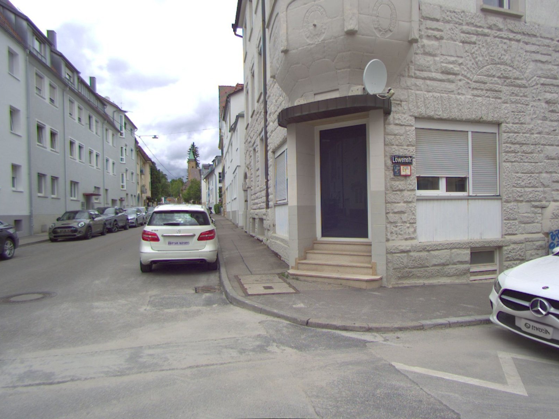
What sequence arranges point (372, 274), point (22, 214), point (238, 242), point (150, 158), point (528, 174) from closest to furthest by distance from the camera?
1. point (372, 274)
2. point (528, 174)
3. point (238, 242)
4. point (22, 214)
5. point (150, 158)

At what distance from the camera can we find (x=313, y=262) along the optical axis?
7.13 metres

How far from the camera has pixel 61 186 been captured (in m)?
23.3

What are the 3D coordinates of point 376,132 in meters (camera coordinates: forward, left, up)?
(6.28, -1.78, 1.34)

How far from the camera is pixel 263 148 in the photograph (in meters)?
11.1

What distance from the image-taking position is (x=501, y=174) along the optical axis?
7455mm

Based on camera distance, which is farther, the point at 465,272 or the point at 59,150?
the point at 59,150

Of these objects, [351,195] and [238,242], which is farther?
[238,242]

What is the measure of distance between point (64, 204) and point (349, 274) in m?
23.8

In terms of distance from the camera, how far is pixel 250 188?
14.8m

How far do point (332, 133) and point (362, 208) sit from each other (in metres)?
1.71

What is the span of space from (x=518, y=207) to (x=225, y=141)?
25.4 metres

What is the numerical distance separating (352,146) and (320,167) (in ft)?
2.70

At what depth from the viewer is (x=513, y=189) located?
7.53 metres

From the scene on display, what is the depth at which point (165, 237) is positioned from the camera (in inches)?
298

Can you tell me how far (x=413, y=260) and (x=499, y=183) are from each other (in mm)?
2783

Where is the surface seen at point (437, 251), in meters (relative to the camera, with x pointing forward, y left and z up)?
(6.83, -3.15, -0.81)

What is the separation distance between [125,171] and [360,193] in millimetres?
40415

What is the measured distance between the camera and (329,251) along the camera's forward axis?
7.11m

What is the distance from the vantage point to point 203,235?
25.5 ft

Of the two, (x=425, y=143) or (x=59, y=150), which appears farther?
(x=59, y=150)

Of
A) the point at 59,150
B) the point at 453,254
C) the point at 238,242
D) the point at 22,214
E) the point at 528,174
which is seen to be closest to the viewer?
the point at 453,254

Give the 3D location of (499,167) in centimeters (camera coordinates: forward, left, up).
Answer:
(745, -477, 87)
